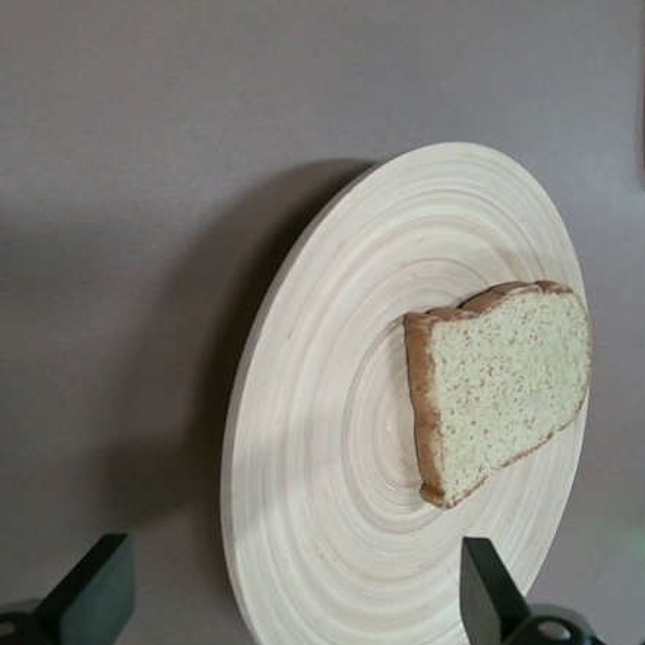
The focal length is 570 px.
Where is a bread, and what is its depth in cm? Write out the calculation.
Position in the image: (498, 364)
Edge pixels: (492, 289), (510, 462)
Span in the image = √((510 − 492)² + (462 − 289)²) = 174 px
Actual span ≈ 11.1 cm
Distance from the camera = focal length × actual span ÷ span in the image = 570 × 11.1 ÷ 174 = 36.4 cm
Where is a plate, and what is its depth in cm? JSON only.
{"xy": [342, 563], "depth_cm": 28.8}
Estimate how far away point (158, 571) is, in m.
0.243
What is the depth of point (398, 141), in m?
0.314
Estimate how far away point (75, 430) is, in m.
0.211
